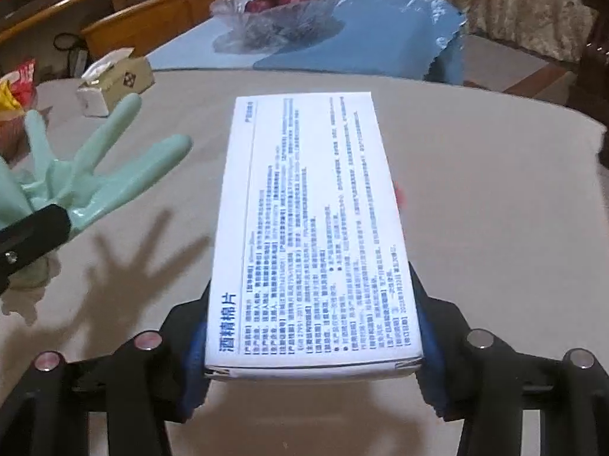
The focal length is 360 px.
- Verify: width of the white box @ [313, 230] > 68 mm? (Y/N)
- N
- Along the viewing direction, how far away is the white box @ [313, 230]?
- 4.0 in
